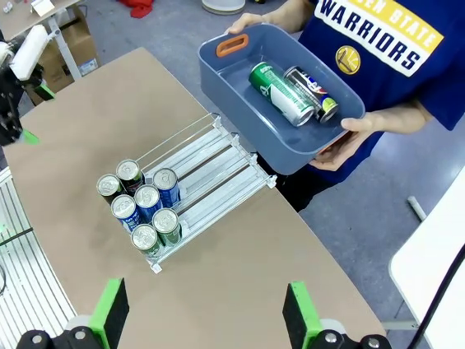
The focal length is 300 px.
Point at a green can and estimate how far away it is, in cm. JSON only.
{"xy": [165, 221], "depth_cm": 58.0}
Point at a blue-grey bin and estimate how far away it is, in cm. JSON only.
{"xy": [282, 51], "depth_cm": 55.1}
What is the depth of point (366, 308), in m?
0.65
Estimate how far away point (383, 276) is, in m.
1.56
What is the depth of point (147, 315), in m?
0.65
